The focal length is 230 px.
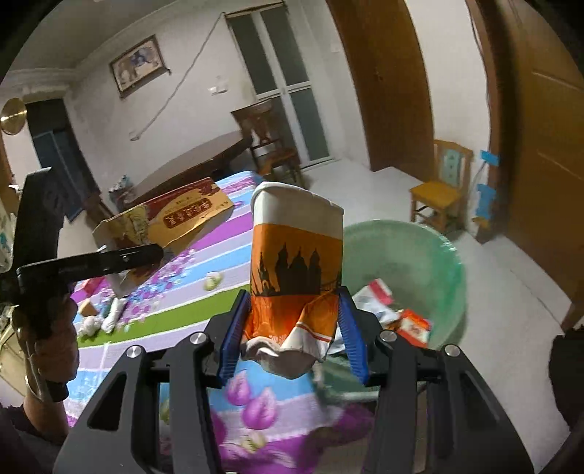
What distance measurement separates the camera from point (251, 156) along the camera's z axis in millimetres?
2241

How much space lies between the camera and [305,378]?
19.7 centimetres

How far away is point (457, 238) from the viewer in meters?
1.102

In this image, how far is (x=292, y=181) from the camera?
92.83 inches

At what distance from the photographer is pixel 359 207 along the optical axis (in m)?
1.670

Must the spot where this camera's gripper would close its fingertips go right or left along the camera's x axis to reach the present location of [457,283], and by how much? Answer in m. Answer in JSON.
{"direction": "right", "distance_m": 0.205}

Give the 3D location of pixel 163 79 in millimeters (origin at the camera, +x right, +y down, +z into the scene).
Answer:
(-1346, -1692, 1577)

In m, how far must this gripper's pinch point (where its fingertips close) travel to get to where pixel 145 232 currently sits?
0.150

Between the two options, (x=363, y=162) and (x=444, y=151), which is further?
(x=363, y=162)

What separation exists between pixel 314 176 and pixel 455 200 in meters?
1.612

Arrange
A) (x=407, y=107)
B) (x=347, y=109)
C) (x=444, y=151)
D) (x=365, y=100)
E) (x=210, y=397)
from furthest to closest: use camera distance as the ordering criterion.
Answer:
(x=347, y=109) → (x=365, y=100) → (x=407, y=107) → (x=444, y=151) → (x=210, y=397)

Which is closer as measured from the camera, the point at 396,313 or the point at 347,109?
the point at 396,313

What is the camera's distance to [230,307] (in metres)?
0.298

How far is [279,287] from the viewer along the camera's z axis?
3.75 inches

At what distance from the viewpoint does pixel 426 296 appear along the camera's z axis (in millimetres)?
333

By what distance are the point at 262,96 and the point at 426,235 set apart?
7.865 feet

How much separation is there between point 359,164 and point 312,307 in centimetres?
249.8

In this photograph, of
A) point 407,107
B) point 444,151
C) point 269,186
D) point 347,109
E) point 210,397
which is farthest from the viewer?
point 347,109

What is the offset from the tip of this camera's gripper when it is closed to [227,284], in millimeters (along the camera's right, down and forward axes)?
(-102, 31, 207)

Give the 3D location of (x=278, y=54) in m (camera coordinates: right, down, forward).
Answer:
(-0.149, -2.028, 1.790)

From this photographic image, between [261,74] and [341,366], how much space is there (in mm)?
2582

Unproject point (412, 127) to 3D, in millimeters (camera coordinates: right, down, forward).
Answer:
(970, -921, 1442)

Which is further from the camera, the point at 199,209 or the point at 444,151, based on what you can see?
the point at 444,151

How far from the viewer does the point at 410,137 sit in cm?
155.4

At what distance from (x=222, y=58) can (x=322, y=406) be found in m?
2.631

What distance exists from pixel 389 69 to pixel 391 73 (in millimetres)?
41

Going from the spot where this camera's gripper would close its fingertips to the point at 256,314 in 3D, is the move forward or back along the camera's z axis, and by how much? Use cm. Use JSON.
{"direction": "back", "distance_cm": 3.3}
